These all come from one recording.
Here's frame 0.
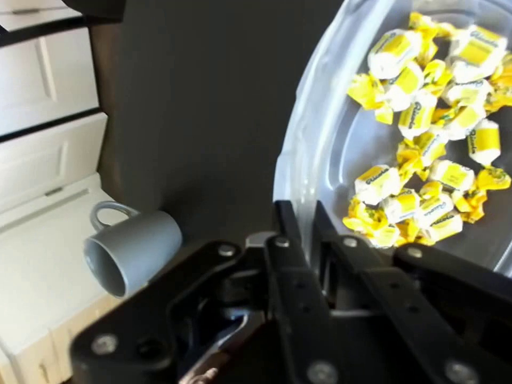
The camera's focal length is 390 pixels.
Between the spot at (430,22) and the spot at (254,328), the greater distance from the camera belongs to the spot at (254,328).
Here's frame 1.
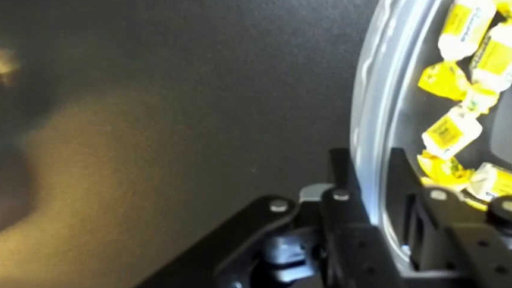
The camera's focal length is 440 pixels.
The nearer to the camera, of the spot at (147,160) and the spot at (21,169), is the spot at (147,160).
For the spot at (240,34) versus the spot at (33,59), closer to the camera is the spot at (240,34).
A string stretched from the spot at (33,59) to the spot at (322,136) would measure 7.9 in.
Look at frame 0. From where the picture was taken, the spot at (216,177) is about 17.8 in away.
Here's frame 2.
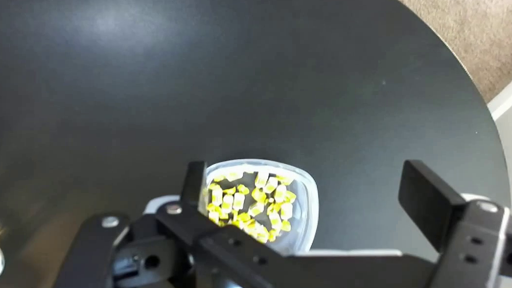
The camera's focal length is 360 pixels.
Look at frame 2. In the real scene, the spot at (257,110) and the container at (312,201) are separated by 5.9 in, point to point.
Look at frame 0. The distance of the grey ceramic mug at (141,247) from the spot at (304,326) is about 16.8 in.
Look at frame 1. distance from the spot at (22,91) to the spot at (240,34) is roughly 6.6 in
